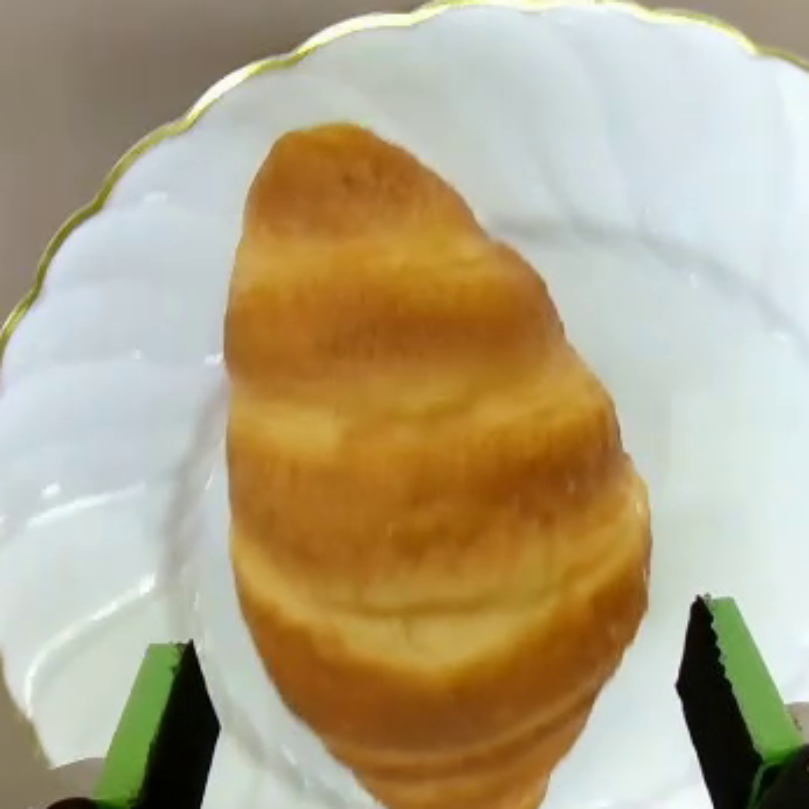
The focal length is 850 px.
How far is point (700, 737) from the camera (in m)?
0.116
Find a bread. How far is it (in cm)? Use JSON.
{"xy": [423, 490], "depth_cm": 11.2}
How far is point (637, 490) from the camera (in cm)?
13.6
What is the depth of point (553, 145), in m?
0.130
